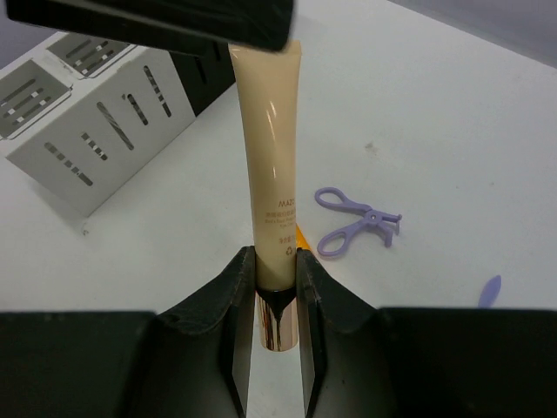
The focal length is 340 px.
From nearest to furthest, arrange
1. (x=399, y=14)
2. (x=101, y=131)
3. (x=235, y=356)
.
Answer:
(x=235, y=356), (x=101, y=131), (x=399, y=14)

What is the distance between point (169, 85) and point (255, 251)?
32.2cm

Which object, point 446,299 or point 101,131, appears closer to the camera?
point 446,299

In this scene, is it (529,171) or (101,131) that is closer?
(101,131)

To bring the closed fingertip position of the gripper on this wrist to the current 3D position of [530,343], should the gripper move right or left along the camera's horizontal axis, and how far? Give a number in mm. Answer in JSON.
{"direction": "right", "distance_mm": 23}

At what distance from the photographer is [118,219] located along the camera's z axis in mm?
403

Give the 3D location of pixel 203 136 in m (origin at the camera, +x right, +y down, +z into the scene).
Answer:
(-0.095, -0.093, 0.449)

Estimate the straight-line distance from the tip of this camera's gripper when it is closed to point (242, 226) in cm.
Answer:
23.9

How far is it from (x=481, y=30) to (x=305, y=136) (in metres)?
0.333

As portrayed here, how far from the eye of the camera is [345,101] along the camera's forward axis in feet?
1.491

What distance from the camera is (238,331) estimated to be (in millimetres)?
77

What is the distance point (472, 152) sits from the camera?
1.321 feet

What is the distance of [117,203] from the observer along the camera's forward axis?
1.359 feet

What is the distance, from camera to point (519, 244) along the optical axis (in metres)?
0.349

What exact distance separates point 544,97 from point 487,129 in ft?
0.308

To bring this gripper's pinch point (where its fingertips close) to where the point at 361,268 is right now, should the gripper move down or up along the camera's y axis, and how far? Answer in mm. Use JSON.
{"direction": "down", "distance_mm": 42}

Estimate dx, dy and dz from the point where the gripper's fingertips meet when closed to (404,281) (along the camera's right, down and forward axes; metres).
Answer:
(0.129, 0.053, 0.193)

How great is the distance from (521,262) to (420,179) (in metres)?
0.129

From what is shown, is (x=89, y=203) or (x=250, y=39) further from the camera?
(x=89, y=203)

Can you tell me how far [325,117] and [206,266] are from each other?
23.9 cm

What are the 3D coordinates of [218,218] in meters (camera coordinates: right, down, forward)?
(-0.065, 0.012, 0.392)

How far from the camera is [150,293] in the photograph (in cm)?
36.0

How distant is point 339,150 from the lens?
0.420 meters

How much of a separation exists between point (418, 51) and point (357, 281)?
349 millimetres

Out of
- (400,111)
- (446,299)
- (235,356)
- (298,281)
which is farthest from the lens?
(400,111)

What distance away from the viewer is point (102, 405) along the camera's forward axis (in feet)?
0.095

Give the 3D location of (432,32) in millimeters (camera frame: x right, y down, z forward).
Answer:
(232, -258, 500)
